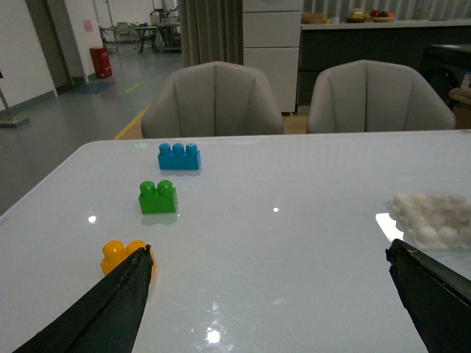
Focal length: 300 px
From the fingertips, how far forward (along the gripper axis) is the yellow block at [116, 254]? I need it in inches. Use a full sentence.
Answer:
The forward distance from the fingertips along the gripper's axis to the yellow block at [116, 254] is 8.2 in.
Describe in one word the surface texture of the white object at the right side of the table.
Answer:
Bumpy
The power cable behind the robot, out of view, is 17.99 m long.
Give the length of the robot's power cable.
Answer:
17.99 m
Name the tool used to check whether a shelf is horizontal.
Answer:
A spirit level is used to check whether a shelf is horizontal.
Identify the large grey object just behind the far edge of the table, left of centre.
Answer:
It is a chair with a rounded back.
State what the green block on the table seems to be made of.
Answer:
It seems to be made of plastic.
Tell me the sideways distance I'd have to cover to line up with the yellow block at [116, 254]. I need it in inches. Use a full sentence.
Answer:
The lateral shift required before the jaws line up with the yellow block at [116, 254] is 6.5 in to the left.
